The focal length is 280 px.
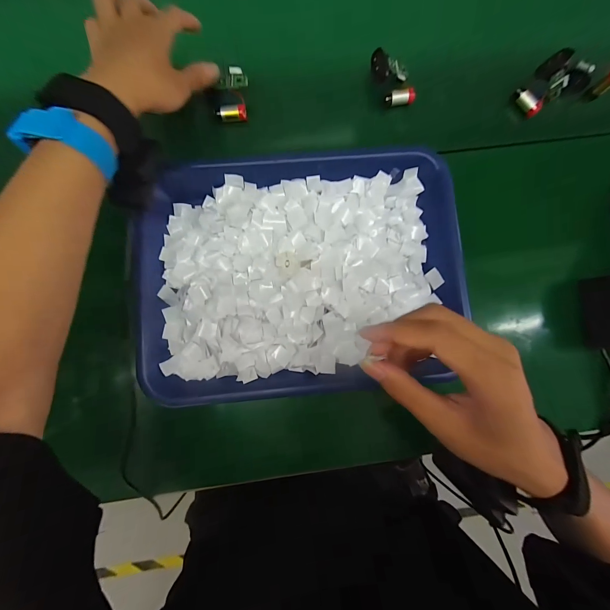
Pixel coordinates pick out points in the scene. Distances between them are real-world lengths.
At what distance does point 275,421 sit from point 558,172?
0.61 meters

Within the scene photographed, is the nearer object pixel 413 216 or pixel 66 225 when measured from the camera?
pixel 66 225

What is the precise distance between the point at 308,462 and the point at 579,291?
1.592 feet

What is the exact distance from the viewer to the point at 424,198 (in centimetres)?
32.2

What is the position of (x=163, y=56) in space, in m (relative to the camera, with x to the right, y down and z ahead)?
(-0.125, -0.219, 0.247)

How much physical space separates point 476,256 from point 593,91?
27.4 centimetres

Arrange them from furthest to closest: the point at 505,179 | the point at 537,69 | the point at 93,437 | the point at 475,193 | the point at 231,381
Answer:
the point at 475,193
the point at 505,179
the point at 93,437
the point at 537,69
the point at 231,381

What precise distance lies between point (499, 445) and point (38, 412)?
0.939ft

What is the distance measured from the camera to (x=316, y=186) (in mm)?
321

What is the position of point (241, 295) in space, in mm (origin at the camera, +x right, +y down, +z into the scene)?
(-68, -10, 301)

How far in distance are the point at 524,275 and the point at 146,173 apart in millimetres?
567

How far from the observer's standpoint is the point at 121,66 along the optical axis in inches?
8.64

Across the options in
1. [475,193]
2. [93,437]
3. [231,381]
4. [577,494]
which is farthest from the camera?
[475,193]

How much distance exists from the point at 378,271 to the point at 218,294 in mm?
175

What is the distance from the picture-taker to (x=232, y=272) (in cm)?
30.5

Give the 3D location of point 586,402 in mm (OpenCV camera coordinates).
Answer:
(332, 115, 333)

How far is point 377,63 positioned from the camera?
1.073 ft

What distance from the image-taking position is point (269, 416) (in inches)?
21.49

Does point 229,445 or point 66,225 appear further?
point 229,445

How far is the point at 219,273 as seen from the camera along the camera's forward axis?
301mm

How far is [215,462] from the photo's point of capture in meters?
0.48

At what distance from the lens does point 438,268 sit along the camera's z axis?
311 millimetres

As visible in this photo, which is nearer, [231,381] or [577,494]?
[577,494]
